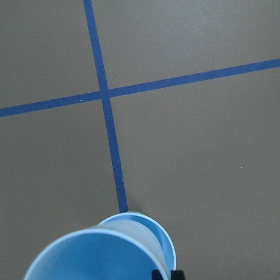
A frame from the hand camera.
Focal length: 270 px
(1) How far are the surface at x=55, y=149 and the surface at x=89, y=122 from each other (centimeters)? Round it. Return JSON.
Solution: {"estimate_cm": 5}
(2) What's the depth of the surface at x=13, y=241 in this frame (centimeters)? Round it. Return JSON.
Solution: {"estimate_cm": 30}
(3) So how far away from us is the surface at x=184, y=141 in this picture (centimeters)? Round it. Return JSON.
Solution: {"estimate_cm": 32}
(4) Need depth of the surface at x=92, y=196 from the camera. Answer in centimeters. Round it. Return JSON.
Solution: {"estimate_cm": 31}
(5) So how far away from us is the surface at x=195, y=10 in this picture (centimeters)? Round it. Return JSON.
Solution: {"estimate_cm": 33}
(6) How far is it from the surface at x=26, y=30 over to the surface at x=184, y=141 (centimeters)? Round it. Return JSON.
Solution: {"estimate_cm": 23}
(7) What's the straight distance from the surface at x=92, y=196 over to the surface at x=195, y=10 (centimeters)? Round it. Return JSON.
Solution: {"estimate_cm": 26}
(8) Need depth of the surface at x=55, y=149 from the camera. Answer in centimeters. Round it. Return JSON.
Solution: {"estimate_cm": 31}
